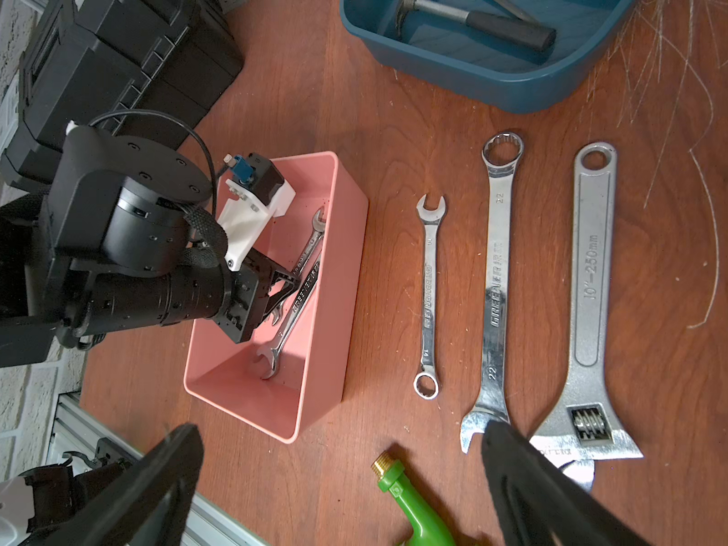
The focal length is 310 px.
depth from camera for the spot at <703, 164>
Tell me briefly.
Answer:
Looks like 22.3 centimeters.
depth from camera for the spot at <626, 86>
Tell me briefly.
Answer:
Looks like 24.7 centimeters.
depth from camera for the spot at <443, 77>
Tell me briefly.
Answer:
Looks like 28.3 centimeters.
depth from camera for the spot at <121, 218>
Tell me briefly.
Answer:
Looks like 15.9 centimeters.
